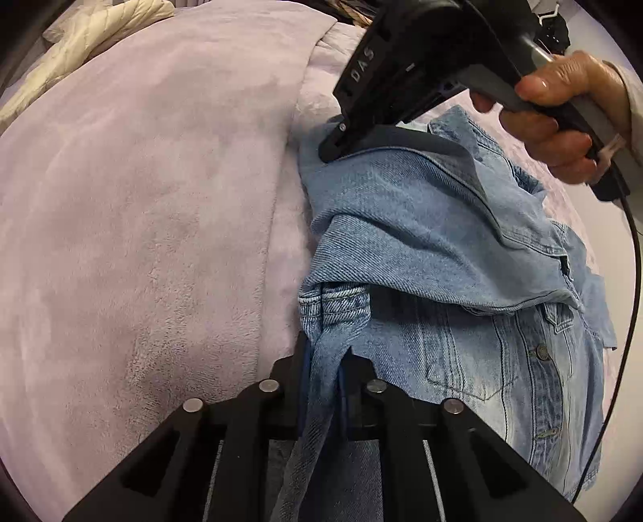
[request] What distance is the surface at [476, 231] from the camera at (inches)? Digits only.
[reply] 5.4
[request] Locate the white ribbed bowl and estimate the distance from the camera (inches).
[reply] no white ribbed bowl visible
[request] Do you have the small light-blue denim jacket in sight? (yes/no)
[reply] yes
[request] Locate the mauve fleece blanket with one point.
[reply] [141, 201]
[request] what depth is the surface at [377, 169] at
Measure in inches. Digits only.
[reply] 5.0
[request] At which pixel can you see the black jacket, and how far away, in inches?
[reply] not visible
